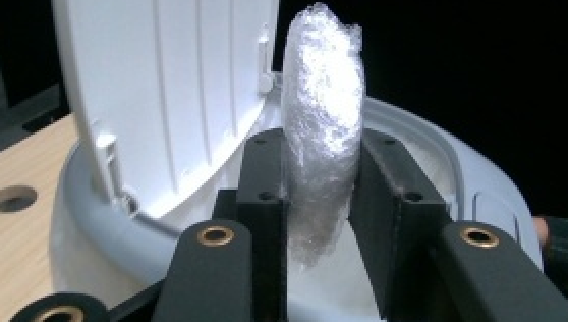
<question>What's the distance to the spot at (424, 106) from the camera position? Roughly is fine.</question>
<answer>132 cm</answer>
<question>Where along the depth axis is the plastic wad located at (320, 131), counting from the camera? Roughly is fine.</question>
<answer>10 cm</answer>
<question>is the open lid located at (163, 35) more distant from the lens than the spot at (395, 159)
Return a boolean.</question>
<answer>True</answer>
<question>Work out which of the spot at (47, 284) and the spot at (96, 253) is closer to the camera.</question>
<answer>The spot at (96, 253)</answer>
